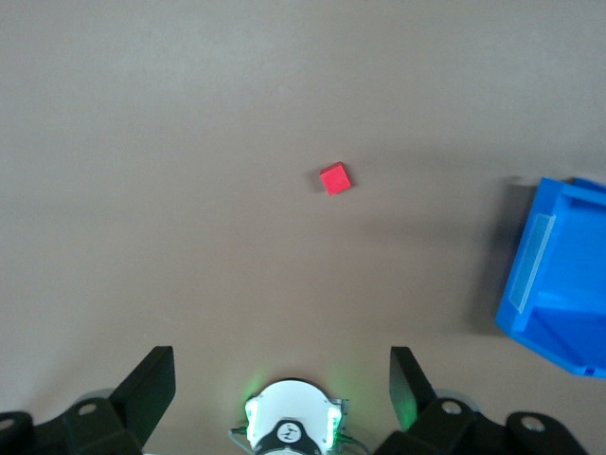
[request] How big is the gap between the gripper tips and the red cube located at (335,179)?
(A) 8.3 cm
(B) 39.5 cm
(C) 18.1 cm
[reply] (B)
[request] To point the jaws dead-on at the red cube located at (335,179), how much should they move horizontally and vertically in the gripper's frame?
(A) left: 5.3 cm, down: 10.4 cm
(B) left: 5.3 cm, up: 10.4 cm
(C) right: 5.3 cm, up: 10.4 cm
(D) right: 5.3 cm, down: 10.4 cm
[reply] (C)
